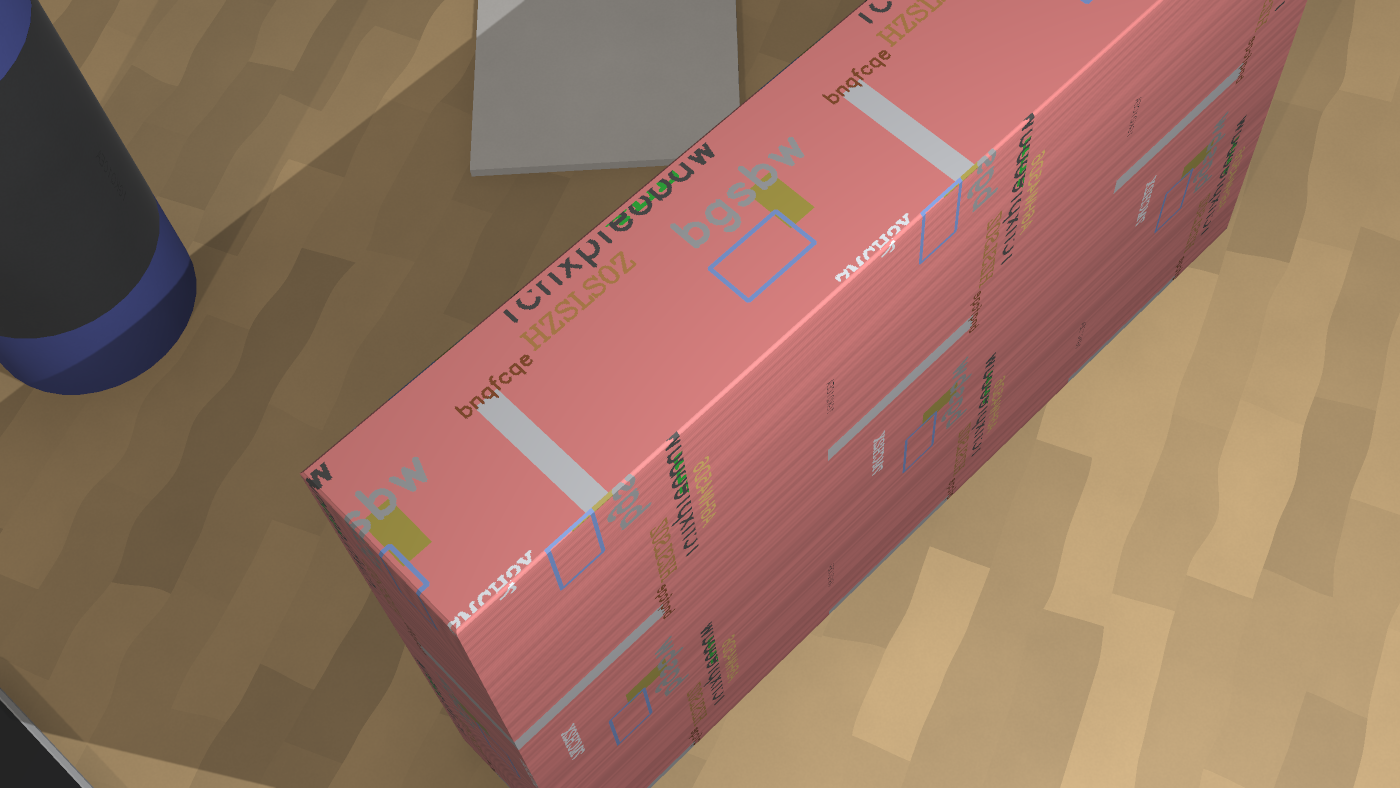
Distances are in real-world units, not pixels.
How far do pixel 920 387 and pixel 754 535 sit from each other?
0.210 ft

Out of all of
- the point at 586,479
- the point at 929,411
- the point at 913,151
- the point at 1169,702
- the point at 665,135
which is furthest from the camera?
the point at 665,135

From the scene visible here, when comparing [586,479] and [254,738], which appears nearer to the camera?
[586,479]

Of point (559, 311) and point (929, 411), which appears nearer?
point (559, 311)

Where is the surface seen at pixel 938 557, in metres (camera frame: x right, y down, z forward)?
(0.077, 0.053, 0.574)

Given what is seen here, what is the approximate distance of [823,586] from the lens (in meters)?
0.541

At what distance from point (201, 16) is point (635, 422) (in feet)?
1.306

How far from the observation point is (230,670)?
0.573 meters

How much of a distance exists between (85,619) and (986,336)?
30.8 cm

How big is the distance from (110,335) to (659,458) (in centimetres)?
29.2

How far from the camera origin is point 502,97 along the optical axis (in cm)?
66.8

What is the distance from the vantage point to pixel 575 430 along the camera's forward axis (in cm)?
38.5

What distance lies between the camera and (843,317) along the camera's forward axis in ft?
1.344

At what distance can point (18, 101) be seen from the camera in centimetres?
50.9

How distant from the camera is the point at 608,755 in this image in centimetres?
49.2

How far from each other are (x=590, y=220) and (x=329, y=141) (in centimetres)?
10.8

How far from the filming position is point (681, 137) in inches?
25.76

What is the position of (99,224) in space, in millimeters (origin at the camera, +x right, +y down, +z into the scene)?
(-191, -54, 566)

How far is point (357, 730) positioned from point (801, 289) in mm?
245

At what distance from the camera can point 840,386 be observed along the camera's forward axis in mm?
438

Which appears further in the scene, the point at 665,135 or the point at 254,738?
the point at 665,135

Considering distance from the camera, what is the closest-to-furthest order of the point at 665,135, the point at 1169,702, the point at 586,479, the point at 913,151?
the point at 586,479, the point at 913,151, the point at 1169,702, the point at 665,135

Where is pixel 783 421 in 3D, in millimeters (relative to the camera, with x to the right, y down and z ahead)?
(20, 7, 425)
